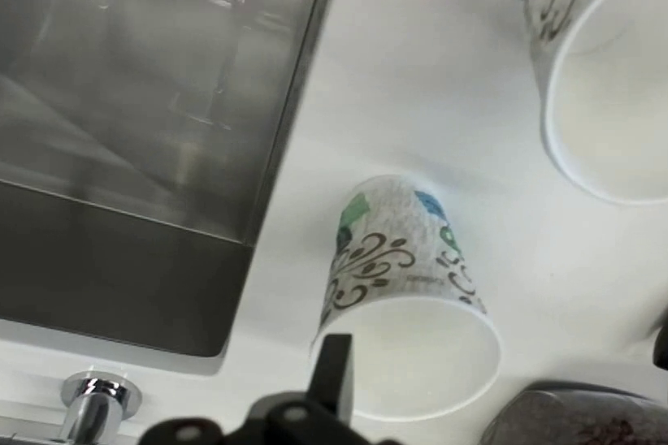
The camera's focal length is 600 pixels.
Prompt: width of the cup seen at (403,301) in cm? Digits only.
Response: 7.4

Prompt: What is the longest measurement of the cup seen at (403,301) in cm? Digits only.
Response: 12.1

